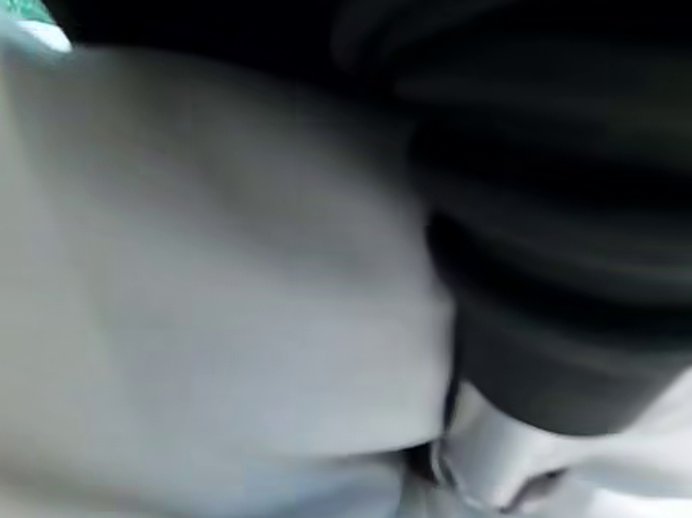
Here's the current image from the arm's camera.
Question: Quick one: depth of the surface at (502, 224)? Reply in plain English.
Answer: The distance from the camera to the surface at (502, 224) is 6.8 centimeters.

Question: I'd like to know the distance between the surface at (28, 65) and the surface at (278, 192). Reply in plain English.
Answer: The vector from the surface at (28, 65) to the surface at (278, 192) has a length of 4.9 centimeters.

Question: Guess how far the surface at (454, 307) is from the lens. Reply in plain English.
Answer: The z-distance from the camera to the surface at (454, 307) is 9.5 centimeters.

